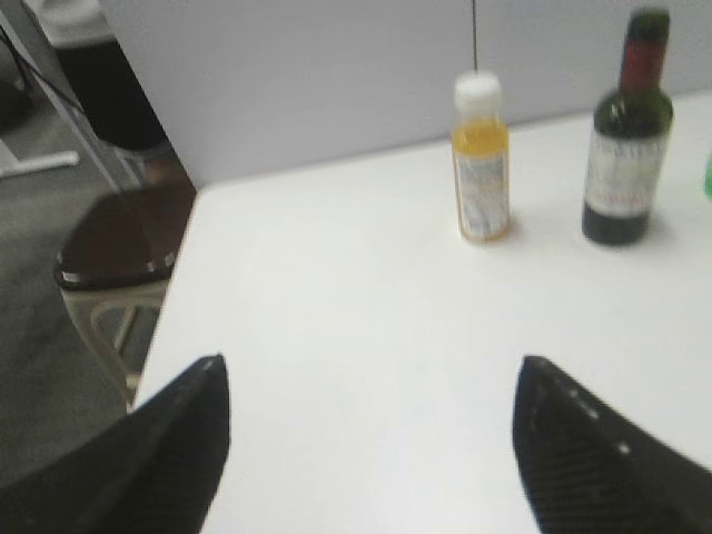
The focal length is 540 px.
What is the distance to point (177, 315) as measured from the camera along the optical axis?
51.7cm

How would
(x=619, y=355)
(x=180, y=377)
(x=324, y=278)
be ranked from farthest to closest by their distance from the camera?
(x=324, y=278), (x=619, y=355), (x=180, y=377)

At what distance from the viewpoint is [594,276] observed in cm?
46.2

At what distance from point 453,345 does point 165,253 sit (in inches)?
21.34

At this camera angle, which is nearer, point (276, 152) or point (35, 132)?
point (276, 152)

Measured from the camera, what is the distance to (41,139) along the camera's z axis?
2.316 m

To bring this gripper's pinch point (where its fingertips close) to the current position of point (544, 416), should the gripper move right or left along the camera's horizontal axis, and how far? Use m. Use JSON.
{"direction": "right", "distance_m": 0.032}

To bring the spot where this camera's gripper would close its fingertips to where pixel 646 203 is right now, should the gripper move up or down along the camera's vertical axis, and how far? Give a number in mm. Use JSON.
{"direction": "up", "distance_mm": 70}

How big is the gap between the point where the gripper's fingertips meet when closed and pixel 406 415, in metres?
0.298

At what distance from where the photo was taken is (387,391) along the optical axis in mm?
419

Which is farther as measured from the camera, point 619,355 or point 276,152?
point 276,152

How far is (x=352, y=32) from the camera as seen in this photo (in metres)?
0.561

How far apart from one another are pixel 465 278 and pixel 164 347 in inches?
10.88

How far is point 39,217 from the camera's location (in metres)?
1.878

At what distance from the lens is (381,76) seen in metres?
0.596

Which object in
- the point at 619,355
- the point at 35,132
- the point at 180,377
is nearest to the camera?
the point at 180,377

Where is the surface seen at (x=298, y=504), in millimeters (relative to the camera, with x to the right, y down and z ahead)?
(-41, 172, 371)

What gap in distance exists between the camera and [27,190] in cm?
202.5

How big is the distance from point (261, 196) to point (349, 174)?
104mm

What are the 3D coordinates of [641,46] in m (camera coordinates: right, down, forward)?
(0.188, -0.136, 0.367)

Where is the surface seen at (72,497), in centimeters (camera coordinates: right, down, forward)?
(-3.5, 3.0, 6.7)

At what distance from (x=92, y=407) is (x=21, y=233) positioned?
0.875m

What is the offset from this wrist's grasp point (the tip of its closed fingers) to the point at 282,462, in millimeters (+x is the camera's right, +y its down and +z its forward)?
(-57, 120, 275)

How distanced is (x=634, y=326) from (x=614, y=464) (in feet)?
1.266

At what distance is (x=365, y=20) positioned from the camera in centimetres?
55.3

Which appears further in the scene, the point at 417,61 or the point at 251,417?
the point at 417,61

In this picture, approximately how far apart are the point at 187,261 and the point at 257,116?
182 mm
